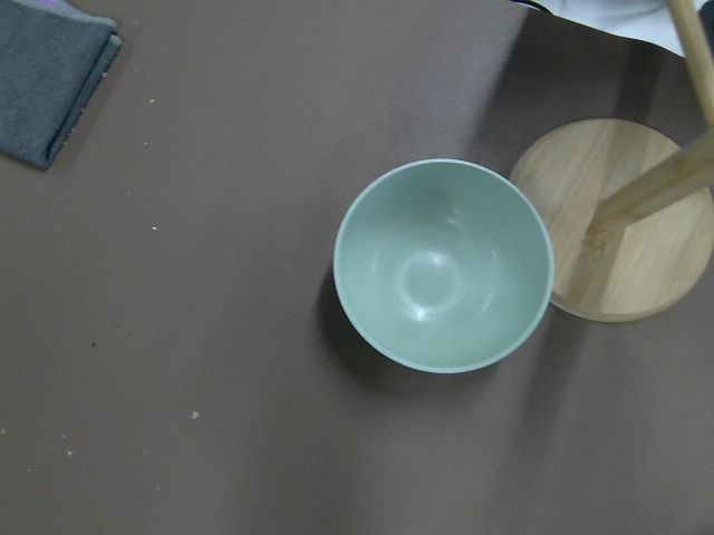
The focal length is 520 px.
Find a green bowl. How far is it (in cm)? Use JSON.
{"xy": [444, 251], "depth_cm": 36.6}
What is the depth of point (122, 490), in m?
0.348
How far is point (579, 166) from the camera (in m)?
0.376
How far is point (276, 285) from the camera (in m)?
0.373
